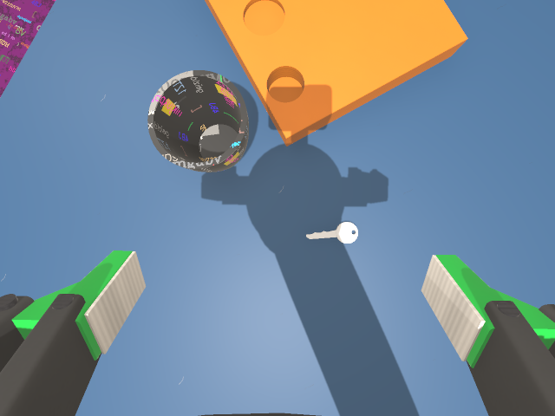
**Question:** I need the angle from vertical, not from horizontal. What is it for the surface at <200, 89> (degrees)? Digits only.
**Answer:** 7

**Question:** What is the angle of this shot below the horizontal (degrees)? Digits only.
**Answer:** 86

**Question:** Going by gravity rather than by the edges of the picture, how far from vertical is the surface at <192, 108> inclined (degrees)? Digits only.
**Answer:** 11

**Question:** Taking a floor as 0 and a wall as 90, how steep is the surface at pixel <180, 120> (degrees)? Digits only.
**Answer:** 79

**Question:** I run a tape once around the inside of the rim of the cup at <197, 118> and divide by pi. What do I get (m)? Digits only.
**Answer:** 0.067

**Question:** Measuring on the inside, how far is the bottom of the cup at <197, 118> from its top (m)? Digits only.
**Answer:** 0.069

